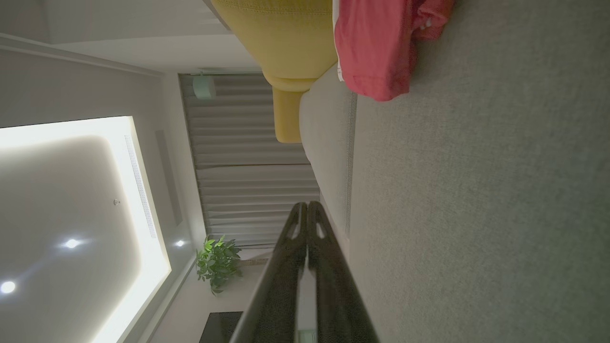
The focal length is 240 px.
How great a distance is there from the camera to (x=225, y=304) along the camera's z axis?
10.788 feet

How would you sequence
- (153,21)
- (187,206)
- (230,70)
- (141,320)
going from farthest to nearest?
(187,206) > (230,70) > (141,320) > (153,21)

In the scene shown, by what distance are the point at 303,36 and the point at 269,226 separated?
401.8 centimetres

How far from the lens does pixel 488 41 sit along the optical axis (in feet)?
0.42

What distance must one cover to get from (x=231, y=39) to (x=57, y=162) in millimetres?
1794

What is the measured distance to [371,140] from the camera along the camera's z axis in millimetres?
310

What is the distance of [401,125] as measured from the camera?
0.748 feet

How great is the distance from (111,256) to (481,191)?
314.6 centimetres

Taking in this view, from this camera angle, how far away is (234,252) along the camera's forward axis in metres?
3.77

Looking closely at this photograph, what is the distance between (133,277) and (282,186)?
2.49 metres

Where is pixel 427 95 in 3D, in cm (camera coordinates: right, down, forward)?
(9.8, -7.6, 18.6)

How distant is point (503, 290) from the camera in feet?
0.42

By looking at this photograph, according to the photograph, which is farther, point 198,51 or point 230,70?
point 230,70

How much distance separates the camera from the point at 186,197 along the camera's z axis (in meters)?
4.01

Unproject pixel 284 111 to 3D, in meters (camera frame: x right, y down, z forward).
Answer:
(-0.256, -0.993, 2.928)

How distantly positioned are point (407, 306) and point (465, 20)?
237 mm

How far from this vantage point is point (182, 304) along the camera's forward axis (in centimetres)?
332.3

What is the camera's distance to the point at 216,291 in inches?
138.24

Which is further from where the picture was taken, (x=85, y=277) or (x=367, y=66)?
(x=85, y=277)

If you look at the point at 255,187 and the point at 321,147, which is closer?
the point at 321,147

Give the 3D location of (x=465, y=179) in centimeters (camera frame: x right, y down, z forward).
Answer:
(10.6, -0.7, 15.2)

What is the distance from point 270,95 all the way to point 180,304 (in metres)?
3.41

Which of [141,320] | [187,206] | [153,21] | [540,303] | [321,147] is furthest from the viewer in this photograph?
[187,206]
